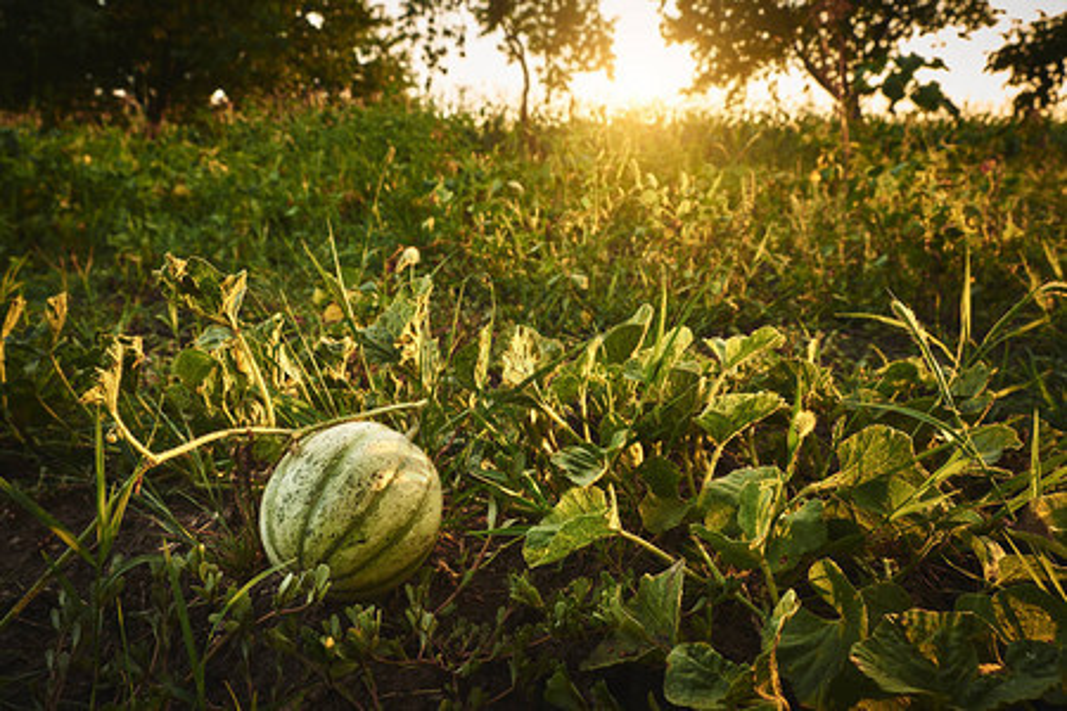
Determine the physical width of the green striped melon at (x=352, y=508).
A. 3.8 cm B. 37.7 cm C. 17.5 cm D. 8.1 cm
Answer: C
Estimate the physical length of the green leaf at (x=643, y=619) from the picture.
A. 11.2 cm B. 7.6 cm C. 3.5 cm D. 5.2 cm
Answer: A
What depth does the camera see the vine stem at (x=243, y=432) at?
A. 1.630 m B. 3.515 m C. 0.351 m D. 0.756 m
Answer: D
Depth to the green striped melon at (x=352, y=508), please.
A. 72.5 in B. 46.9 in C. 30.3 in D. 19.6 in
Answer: C
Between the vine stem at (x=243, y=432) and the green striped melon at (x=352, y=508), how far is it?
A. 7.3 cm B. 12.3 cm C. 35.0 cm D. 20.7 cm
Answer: B
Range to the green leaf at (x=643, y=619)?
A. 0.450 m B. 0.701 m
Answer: B
